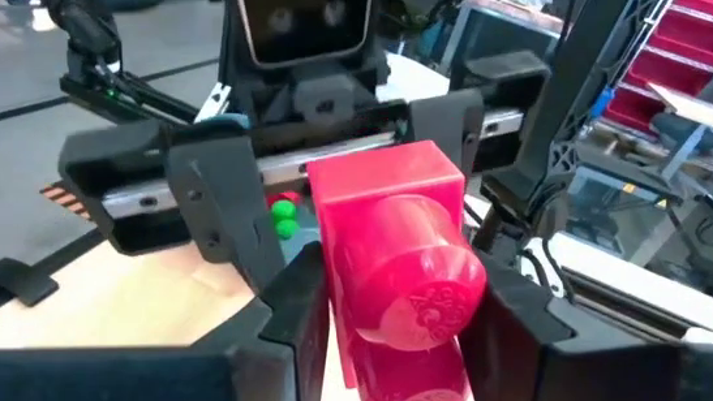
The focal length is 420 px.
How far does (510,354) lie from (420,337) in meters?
0.02

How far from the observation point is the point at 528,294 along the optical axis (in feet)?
0.26

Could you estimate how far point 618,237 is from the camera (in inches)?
86.02

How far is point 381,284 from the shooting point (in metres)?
0.06

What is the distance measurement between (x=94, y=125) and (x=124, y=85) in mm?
1892

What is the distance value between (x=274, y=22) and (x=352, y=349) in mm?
117

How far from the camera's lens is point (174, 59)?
10.118ft

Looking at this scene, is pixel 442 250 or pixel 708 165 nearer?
pixel 442 250

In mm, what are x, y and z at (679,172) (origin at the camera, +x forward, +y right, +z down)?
(3059, 2330, -203)

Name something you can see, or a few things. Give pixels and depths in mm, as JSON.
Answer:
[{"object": "block", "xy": [392, 266], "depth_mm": 63}]

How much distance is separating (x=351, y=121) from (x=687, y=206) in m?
2.63

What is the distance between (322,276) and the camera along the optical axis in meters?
0.09

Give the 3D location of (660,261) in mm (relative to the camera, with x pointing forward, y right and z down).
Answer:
(2074, 1478, 294)

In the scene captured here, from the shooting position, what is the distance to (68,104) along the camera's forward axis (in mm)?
2268

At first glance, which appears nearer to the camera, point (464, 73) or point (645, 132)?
point (464, 73)

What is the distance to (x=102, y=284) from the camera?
0.36 m

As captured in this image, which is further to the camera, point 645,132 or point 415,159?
point 645,132

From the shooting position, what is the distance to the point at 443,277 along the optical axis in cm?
6.5
